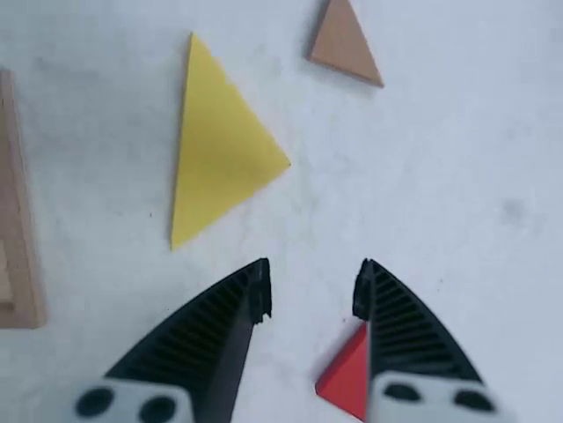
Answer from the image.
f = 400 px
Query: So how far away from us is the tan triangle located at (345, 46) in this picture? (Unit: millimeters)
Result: approximately 155 millimeters
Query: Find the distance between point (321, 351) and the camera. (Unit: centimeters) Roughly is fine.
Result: approximately 20 centimeters
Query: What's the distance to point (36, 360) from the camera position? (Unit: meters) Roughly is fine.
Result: approximately 0.20 meters
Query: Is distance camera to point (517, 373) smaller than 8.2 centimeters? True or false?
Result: false
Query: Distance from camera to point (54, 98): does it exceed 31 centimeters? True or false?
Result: false
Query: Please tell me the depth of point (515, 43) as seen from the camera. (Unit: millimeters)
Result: approximately 162 millimeters
